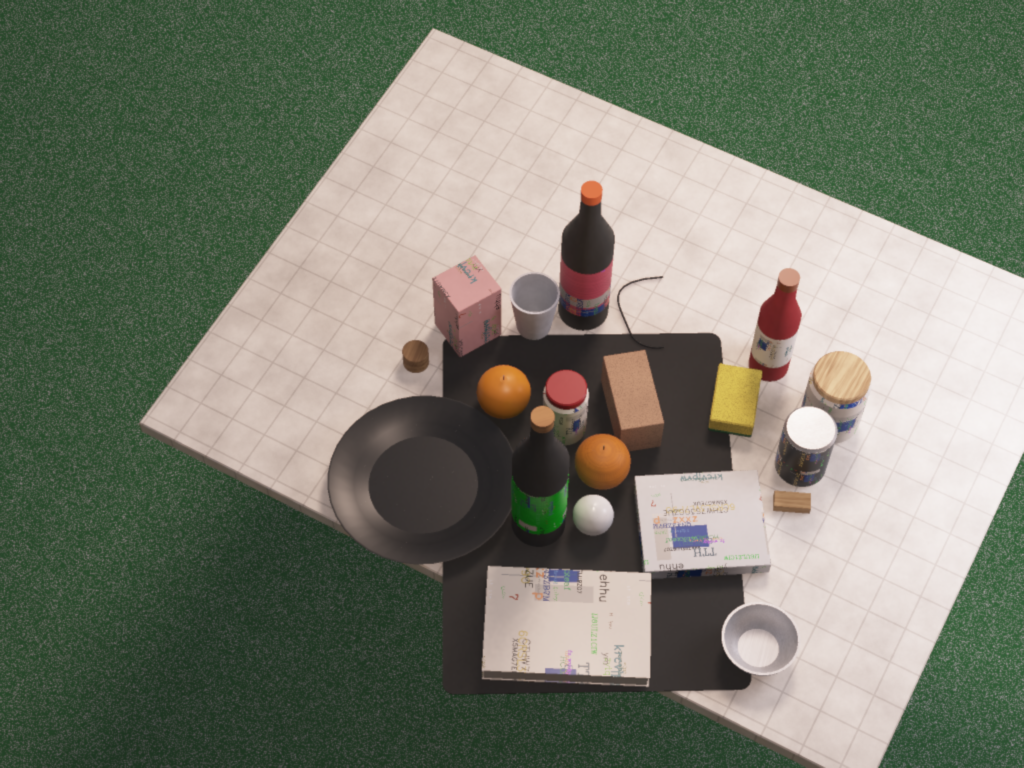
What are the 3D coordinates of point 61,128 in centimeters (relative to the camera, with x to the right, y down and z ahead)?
(-94.8, -53.8, 391.8)

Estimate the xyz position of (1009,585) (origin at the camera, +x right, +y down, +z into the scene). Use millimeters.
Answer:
(907, 367, 3393)

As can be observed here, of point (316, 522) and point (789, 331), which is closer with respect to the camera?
point (789, 331)

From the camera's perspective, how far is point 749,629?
2.528m

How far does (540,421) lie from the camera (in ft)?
7.715

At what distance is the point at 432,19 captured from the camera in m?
4.078

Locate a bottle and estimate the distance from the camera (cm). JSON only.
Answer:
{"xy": [777, 328], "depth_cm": 261.5}

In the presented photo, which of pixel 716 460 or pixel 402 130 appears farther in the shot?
pixel 402 130

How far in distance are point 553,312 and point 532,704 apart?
2.852ft

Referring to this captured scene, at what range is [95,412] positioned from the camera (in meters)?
3.568

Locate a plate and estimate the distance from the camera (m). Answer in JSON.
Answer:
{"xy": [421, 479], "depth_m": 2.643}

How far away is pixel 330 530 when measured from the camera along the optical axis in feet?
11.295

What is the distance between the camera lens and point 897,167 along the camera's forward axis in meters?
3.878

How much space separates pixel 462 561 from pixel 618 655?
0.857 ft

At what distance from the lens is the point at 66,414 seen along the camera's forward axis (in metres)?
3.565

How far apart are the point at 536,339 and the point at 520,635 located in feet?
1.602

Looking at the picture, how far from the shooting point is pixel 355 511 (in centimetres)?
260.7

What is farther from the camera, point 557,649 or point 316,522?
point 316,522

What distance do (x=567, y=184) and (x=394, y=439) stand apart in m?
0.528
